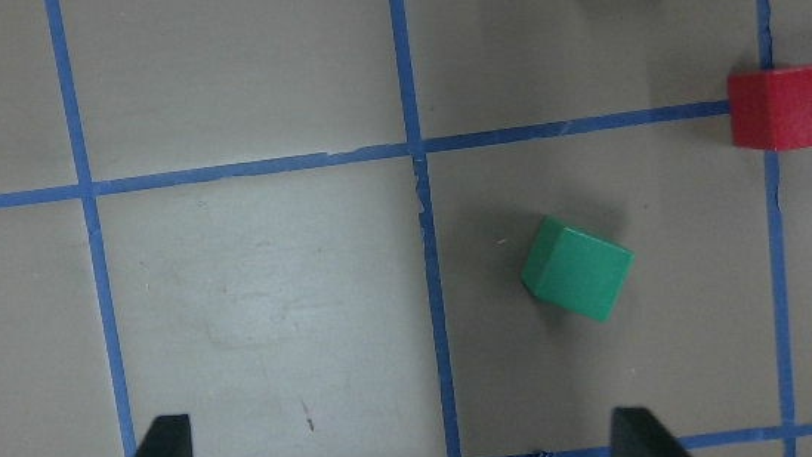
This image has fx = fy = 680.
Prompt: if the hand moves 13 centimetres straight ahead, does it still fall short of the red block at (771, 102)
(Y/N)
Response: Y

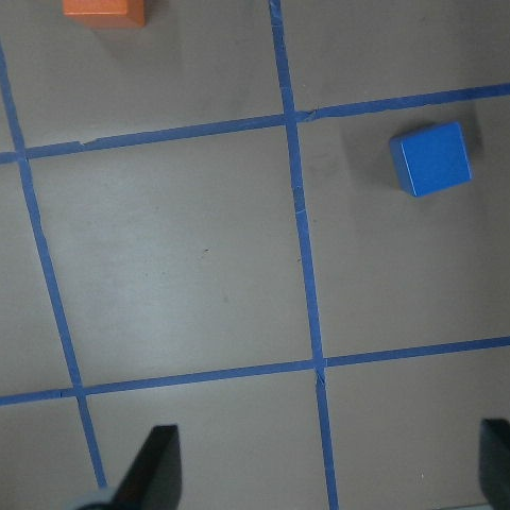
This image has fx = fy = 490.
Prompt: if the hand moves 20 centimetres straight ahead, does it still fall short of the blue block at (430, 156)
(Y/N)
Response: Y

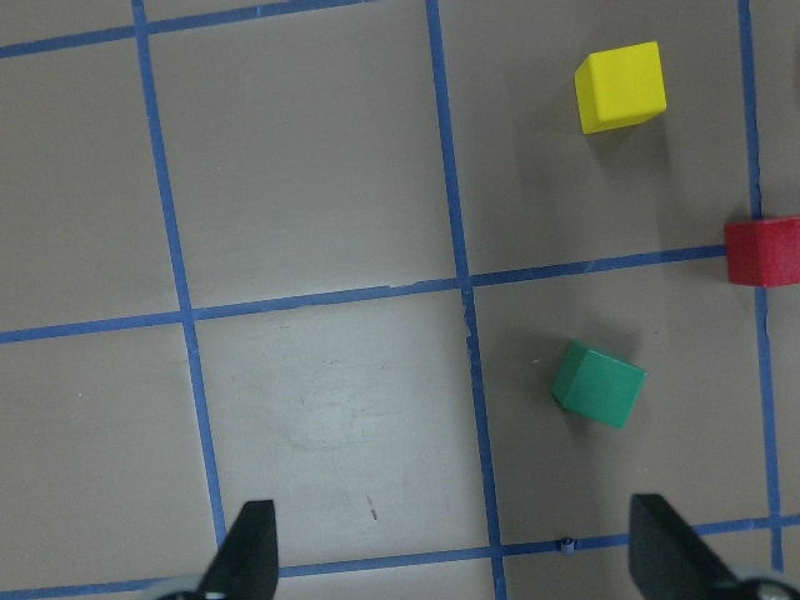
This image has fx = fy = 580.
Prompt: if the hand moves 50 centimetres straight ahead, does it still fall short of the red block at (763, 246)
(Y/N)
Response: N

